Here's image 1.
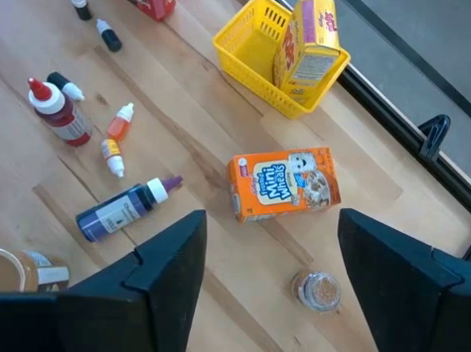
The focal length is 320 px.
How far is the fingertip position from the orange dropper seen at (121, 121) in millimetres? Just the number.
337
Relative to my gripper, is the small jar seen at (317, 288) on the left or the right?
right
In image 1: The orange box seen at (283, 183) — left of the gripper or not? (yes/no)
No
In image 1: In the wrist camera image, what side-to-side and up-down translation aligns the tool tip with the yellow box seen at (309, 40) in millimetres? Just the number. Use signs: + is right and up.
(51, 65)
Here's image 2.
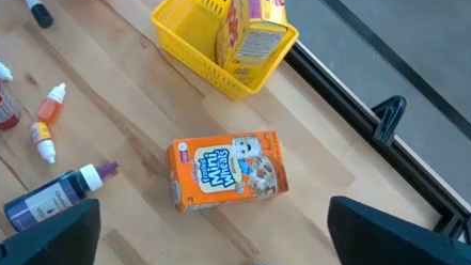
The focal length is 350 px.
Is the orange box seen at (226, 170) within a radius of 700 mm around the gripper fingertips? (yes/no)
Yes
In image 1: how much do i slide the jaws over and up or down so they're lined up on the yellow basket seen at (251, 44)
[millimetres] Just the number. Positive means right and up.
(-9, 62)
